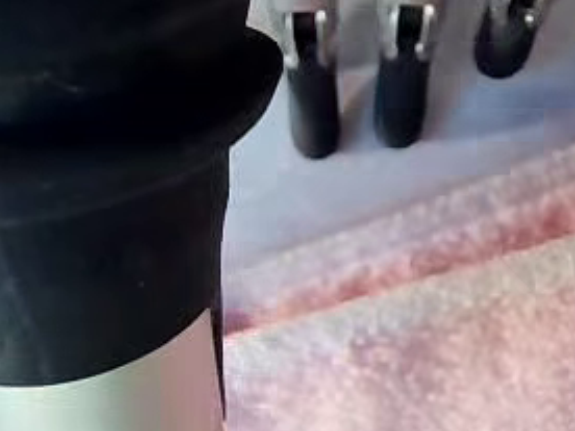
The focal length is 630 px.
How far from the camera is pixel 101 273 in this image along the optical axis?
7.2 centimetres

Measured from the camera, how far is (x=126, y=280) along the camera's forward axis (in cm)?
7.5

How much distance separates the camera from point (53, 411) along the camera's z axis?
0.086 meters

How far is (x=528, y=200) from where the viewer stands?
151 mm

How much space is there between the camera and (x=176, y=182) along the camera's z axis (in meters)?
0.069

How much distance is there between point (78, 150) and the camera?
2.25 inches

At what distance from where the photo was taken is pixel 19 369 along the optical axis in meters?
0.080

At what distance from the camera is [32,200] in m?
0.060
